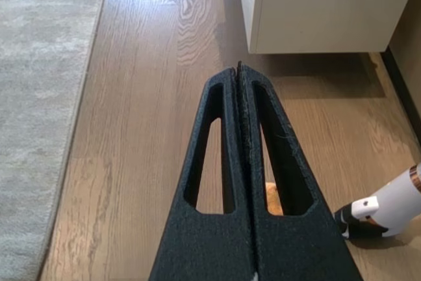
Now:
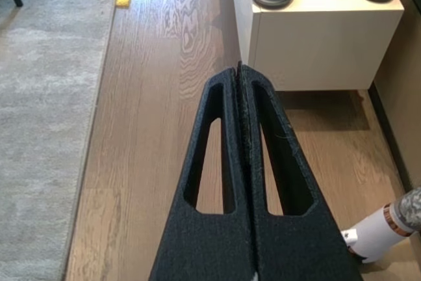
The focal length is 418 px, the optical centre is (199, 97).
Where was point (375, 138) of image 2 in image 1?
[391, 106]
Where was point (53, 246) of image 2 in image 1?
[36, 219]
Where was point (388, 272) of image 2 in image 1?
[411, 247]
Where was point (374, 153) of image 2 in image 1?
[391, 121]
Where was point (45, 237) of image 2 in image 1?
[27, 209]
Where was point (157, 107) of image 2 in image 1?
[153, 74]
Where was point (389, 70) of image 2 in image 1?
[407, 30]
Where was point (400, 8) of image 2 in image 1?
out of view
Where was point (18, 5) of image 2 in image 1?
out of view
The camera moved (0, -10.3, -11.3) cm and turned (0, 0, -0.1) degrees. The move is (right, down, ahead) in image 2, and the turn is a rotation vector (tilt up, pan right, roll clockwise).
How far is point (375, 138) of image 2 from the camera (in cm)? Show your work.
Match in image 1: (391, 106)
Lens distortion: small
With the camera's turn undone = (391, 106) rotated by (0, 0, 0.1) degrees = (391, 106)
Shift in y = 106 - 138 = -32 px
Pixels from centre = 106 - 97 = 9 px
Depth = (focal length * move down - pixels from centre * move ahead) / shift = (418 * (-10.3) - 9 * (-11.3)) / (-32) = (-4305.4 - (-101.7)) / (-32) = -4203.7 / (-32) = 131.4 cm
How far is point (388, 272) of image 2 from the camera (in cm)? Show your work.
Match in image 1: (411, 247)
Lens distortion: small
With the camera's turn undone = (411, 247) rotated by (0, 0, 0.1) degrees = (411, 247)
Shift in y = 247 - 272 = -25 px
Pixels from centre = 247 - 97 = 150 px
Depth = (focal length * move down - pixels from centre * move ahead) / shift = (418 * (-10.3) - 150 * (-11.3)) / (-25) = (-4305.4 - (-1695)) / (-25) = -2610.4 / (-25) = 104.4 cm
